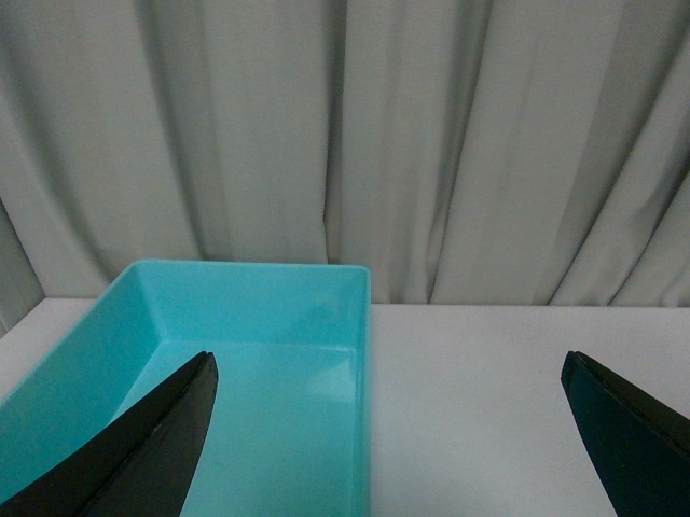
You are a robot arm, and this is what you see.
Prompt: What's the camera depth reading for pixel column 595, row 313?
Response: Approx. 535 millimeters.

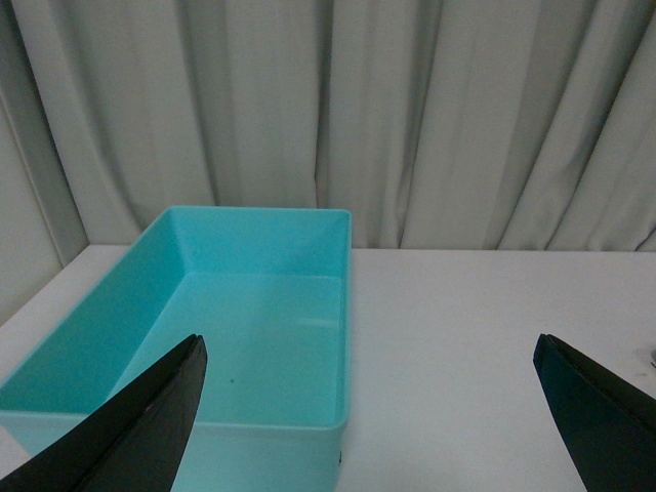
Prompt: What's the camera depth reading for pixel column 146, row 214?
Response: Approx. 600 millimeters.

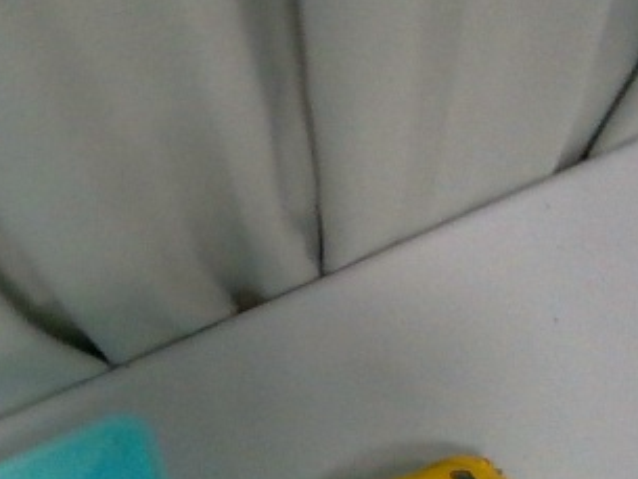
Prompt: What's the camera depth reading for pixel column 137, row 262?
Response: Approx. 335 millimeters.

